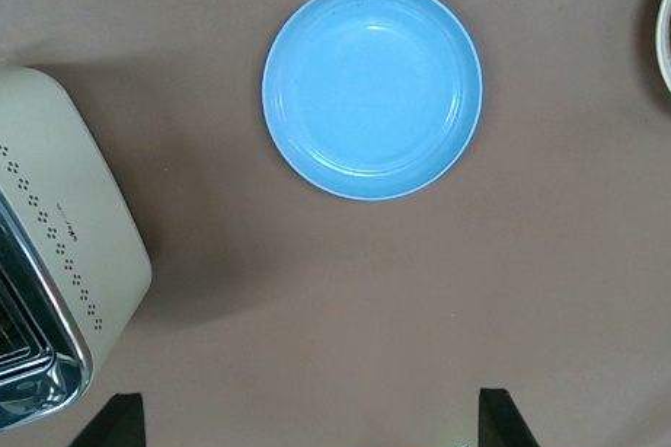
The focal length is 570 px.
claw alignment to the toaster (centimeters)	left by 21 and up by 3
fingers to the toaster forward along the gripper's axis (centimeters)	21
